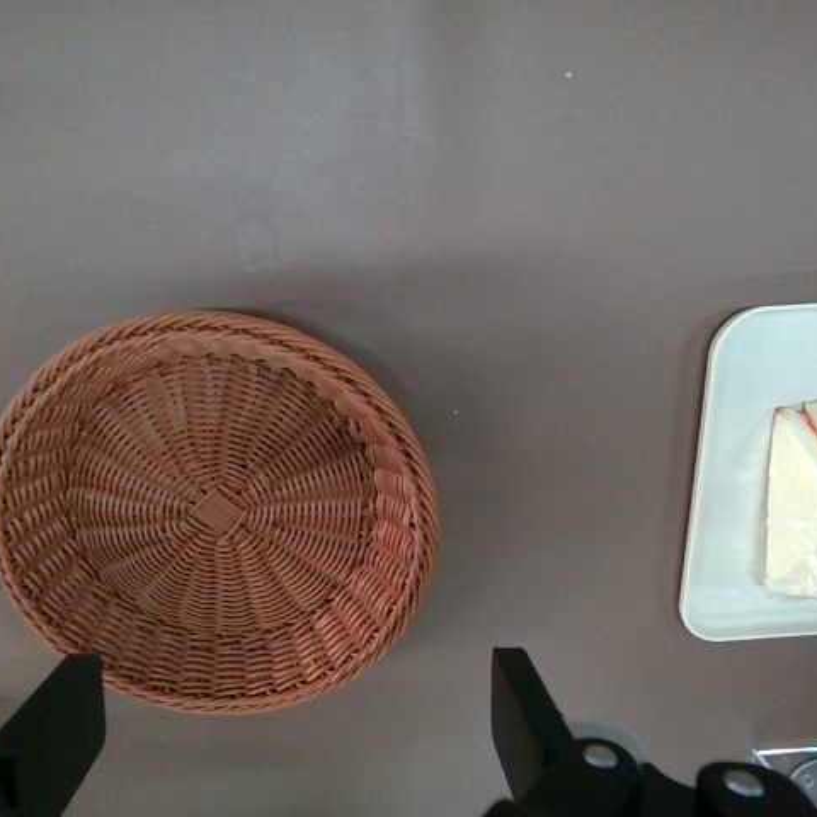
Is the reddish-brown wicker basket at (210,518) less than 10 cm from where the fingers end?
no
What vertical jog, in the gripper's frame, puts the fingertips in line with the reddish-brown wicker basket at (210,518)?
down: 7.3 cm
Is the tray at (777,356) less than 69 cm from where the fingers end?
yes
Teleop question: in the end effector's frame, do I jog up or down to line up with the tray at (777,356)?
up
